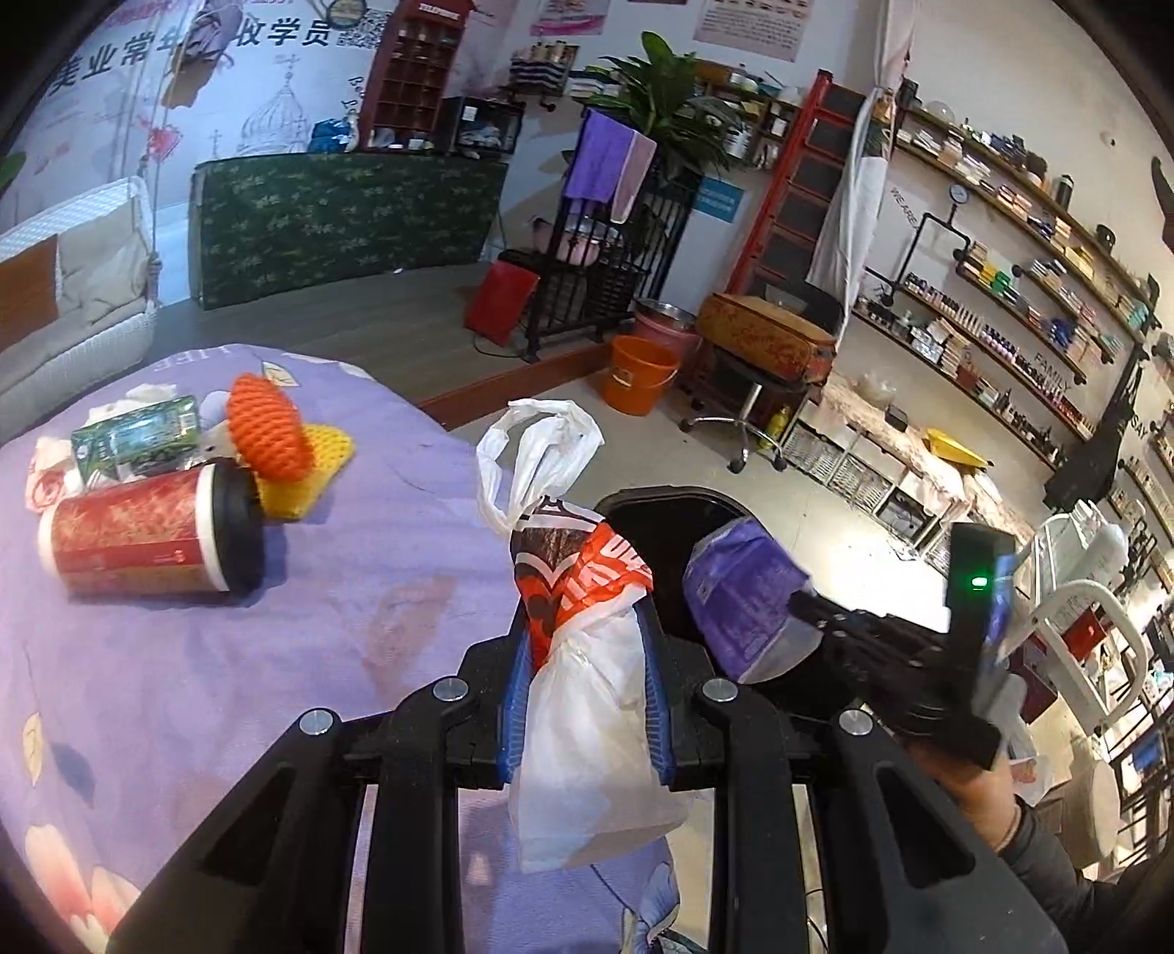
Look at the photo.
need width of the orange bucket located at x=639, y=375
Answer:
About 24.2 centimetres.
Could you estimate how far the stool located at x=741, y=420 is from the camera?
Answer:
About 183.4 centimetres.
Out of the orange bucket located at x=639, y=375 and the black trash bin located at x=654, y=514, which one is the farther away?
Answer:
The orange bucket.
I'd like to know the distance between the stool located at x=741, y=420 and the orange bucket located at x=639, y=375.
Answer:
About 48.9 centimetres.
